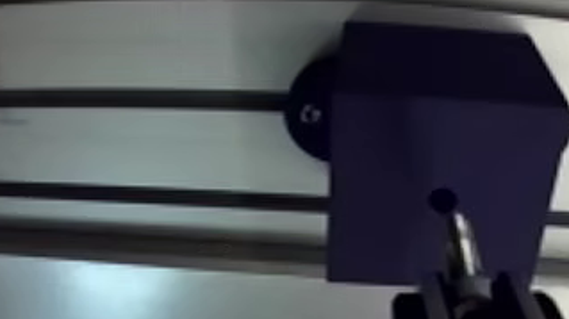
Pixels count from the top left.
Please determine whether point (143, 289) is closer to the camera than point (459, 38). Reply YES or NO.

NO

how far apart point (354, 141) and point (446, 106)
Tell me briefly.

Just about 3.1 centimetres.

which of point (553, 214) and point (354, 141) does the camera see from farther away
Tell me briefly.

Point (553, 214) is the farther one.

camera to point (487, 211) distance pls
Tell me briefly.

About 21.9 centimetres.

